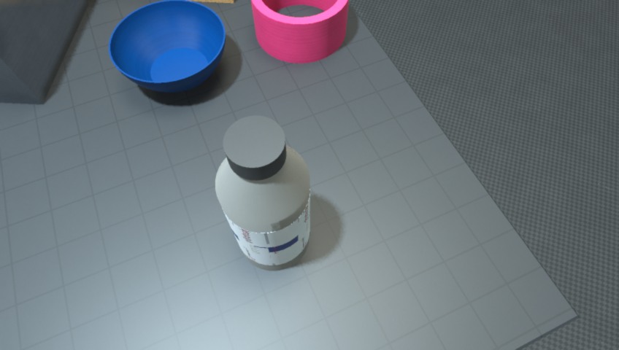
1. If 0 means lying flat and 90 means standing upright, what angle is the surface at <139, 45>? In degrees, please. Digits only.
55
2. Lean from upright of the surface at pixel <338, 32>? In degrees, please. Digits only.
0
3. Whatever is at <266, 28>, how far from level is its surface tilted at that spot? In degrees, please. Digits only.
90
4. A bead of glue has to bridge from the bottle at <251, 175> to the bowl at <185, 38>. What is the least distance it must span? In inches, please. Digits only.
4.6
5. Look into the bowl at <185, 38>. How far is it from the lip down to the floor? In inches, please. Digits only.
1.5
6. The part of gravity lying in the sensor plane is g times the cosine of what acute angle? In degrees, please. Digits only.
62
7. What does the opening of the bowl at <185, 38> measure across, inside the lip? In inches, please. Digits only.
3.9
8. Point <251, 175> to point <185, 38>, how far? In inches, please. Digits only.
10.4
